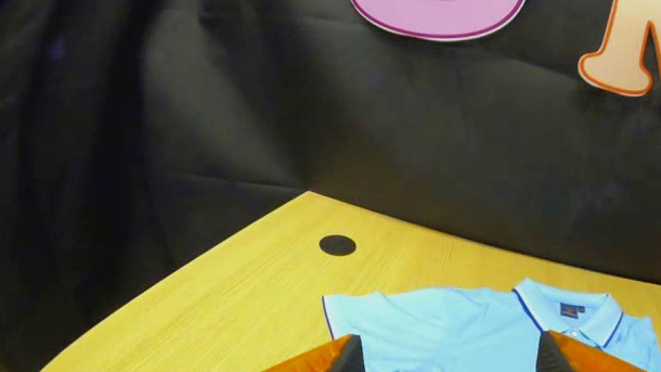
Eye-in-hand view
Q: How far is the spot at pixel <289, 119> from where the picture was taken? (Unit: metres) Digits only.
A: 0.58
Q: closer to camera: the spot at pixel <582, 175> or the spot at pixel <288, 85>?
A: spot at pixel <582, 175>
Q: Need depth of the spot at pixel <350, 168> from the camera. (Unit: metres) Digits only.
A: 0.57
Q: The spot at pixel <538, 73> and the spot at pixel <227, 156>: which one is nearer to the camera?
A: spot at pixel <538, 73>
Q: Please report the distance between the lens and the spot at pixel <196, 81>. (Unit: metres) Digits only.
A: 0.61
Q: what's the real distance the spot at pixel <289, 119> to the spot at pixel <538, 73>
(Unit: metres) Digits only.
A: 0.39
